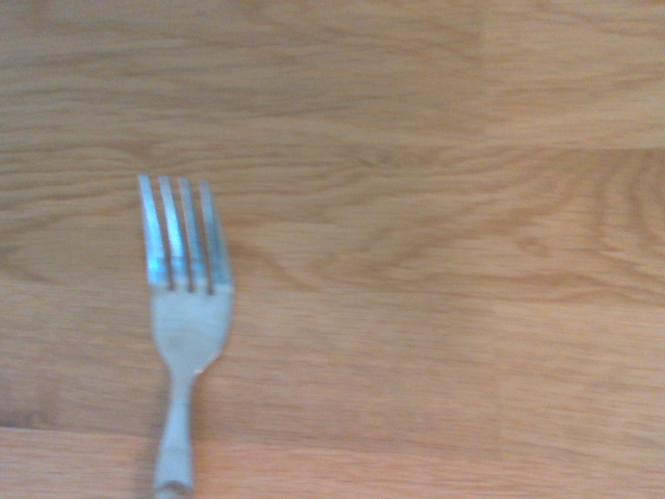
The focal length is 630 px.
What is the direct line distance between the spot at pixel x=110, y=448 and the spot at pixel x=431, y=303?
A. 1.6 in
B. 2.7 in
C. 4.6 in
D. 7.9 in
C
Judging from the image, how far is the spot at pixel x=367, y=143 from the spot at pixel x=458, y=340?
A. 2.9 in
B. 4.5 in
A
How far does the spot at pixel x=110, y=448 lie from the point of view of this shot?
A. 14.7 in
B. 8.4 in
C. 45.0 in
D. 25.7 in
B
